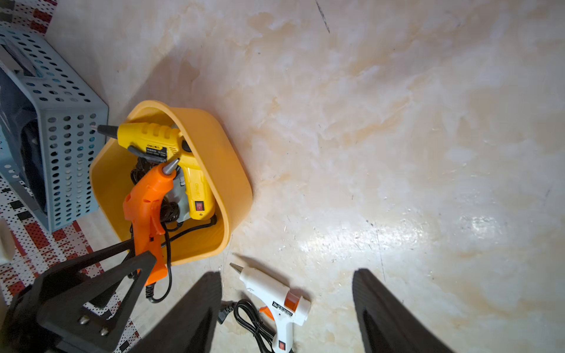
left or right of the jaws: the blue basket located at (70, 146)

left

Along the approach direction, how far must the gripper still advance to reach the blue basket located at (70, 146)?

~0.233 m

